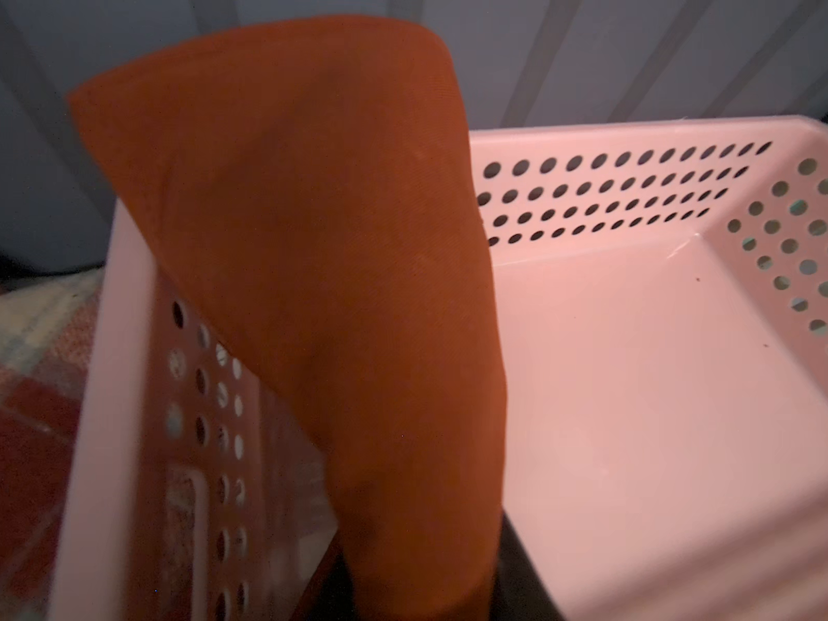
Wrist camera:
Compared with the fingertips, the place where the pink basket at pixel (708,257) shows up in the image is higher.
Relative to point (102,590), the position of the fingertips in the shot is higher.
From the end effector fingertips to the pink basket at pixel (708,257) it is 23.9 cm.
